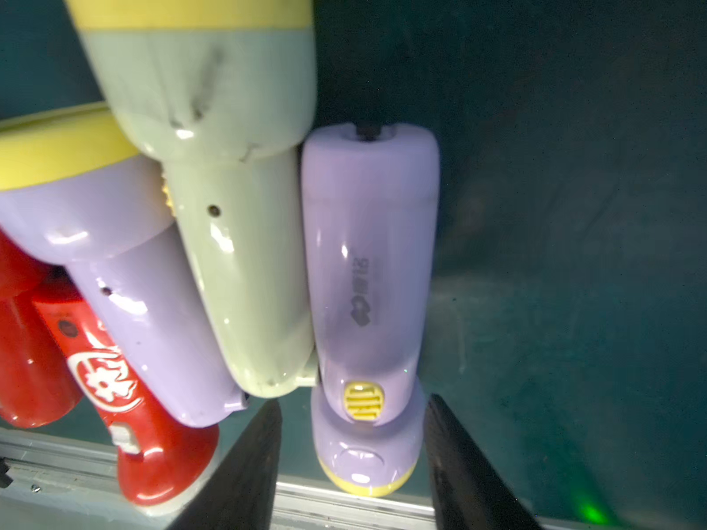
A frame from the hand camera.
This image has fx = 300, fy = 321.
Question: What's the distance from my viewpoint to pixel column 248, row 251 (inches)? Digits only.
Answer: 2.9

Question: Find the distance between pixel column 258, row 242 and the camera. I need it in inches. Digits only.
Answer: 2.9

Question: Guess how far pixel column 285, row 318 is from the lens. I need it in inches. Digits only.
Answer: 3.4

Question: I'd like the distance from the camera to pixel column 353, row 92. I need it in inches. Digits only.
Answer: 3.6

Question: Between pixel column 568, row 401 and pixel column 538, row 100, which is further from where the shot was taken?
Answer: pixel column 568, row 401

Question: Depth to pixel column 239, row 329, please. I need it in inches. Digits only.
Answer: 3.4

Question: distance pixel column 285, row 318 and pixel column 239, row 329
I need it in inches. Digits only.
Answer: 0.6

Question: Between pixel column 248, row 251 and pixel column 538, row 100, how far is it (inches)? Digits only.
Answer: 3.6

